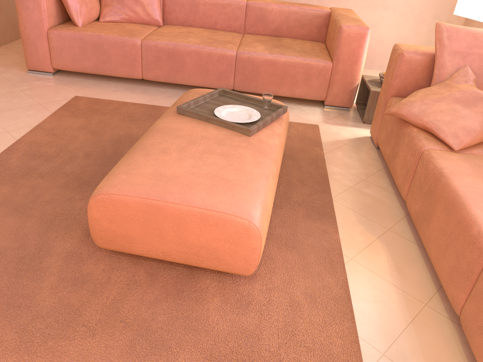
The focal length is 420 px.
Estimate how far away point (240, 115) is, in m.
2.15
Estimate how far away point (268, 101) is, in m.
2.22
